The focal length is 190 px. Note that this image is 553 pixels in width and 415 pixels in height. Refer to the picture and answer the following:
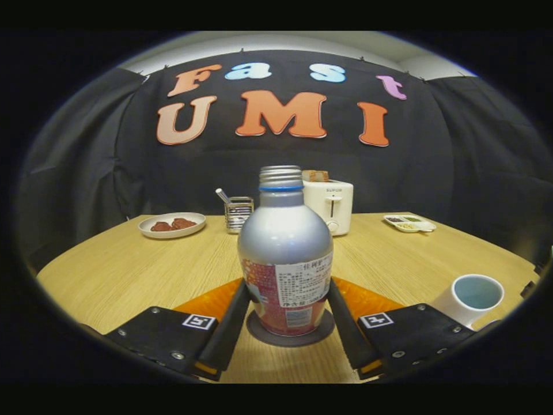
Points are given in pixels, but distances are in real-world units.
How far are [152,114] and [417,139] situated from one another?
142.8 cm

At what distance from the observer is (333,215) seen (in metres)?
0.448

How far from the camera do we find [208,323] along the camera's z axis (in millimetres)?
71

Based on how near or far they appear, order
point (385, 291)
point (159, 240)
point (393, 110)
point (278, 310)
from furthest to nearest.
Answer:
point (393, 110)
point (159, 240)
point (385, 291)
point (278, 310)

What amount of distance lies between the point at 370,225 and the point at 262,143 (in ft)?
1.932

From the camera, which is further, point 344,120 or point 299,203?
point 344,120

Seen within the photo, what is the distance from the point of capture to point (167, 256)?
0.342 metres

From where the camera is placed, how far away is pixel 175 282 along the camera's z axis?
0.247 m

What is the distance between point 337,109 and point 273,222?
2.890 feet

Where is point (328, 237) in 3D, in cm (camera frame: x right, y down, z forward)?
(3.3, 2.1, 11.5)

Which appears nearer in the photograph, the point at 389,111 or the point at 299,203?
the point at 299,203

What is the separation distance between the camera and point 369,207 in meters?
0.836

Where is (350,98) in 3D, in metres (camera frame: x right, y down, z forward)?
(0.353, -0.615, 0.723)

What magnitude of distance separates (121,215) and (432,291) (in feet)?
4.545

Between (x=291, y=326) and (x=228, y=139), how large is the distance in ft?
2.804

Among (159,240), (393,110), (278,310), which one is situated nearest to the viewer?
(278,310)

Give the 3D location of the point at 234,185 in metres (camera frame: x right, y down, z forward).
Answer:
(-0.196, -0.118, 0.853)

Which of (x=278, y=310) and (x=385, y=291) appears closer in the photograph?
(x=278, y=310)

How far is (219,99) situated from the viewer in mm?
745

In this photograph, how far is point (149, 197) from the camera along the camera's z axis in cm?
89.9

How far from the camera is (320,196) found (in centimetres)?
45.0

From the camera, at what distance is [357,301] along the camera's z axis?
3.81 inches

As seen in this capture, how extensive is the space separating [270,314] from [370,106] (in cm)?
101.5
